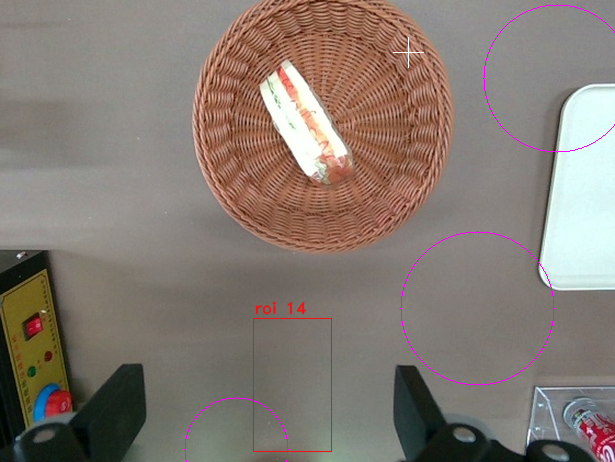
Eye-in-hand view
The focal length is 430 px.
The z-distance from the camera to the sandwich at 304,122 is 17.2 inches.
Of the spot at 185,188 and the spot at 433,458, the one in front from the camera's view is the spot at 433,458.
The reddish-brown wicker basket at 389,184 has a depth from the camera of 21.0 inches.
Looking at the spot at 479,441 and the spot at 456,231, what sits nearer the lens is the spot at 479,441.
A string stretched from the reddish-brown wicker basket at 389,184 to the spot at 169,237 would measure 11.8 inches.
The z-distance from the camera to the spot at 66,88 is 20.6 inches.
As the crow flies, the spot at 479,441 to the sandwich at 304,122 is 14.8 inches.
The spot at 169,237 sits 22.6 inches from the camera.
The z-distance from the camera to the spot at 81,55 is 20.2 inches.
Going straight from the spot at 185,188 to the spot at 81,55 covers 7.9 inches.
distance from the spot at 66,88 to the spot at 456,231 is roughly 20.9 inches
